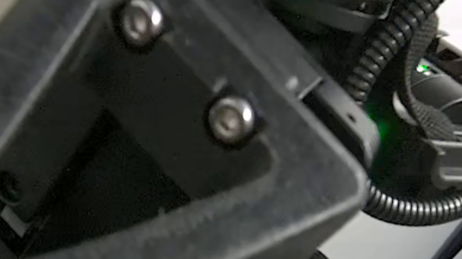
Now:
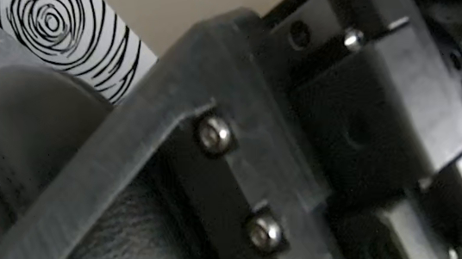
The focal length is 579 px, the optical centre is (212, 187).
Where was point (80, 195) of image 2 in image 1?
moved
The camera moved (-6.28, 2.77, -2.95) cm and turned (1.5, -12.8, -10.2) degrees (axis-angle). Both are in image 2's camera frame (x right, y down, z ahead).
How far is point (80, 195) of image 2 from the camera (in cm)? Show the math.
In image 1: it moved, so can't triangulate
Estimated depth ≈ 9.3 cm
